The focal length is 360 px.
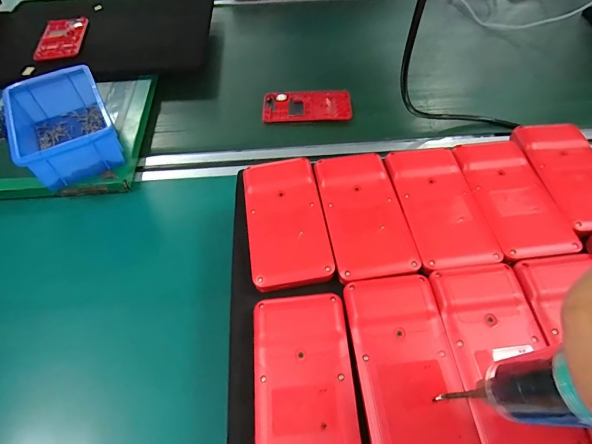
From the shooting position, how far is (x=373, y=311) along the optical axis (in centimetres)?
24.7

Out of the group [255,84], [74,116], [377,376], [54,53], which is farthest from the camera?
[255,84]

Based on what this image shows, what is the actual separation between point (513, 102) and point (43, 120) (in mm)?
689

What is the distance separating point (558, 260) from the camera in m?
0.265

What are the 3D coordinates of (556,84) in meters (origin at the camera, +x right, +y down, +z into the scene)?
(0.429, -0.226, 0.599)

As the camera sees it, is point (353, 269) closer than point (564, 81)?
Yes

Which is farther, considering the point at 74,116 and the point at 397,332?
the point at 74,116

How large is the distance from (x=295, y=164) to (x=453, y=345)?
189 mm

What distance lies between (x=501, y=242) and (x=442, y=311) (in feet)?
0.262

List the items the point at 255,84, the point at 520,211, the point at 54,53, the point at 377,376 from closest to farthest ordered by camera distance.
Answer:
the point at 377,376, the point at 520,211, the point at 54,53, the point at 255,84

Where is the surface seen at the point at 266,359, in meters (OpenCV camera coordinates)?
(-0.019, 0.089, 0.237)

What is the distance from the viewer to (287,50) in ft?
2.667

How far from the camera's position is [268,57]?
0.818 metres

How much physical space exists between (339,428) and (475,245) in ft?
0.536

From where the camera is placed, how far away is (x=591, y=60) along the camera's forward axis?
612 millimetres

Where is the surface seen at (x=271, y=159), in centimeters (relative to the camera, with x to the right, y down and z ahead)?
(-3.0, -7.9, 45.5)

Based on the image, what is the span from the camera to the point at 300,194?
1.013ft

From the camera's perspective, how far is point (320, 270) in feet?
0.881

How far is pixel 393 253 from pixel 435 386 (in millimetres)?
93

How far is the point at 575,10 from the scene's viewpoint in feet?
2.178

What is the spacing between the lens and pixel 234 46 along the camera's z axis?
79.2 centimetres

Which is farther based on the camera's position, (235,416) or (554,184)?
(554,184)

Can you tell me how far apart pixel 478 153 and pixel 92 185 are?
407 millimetres
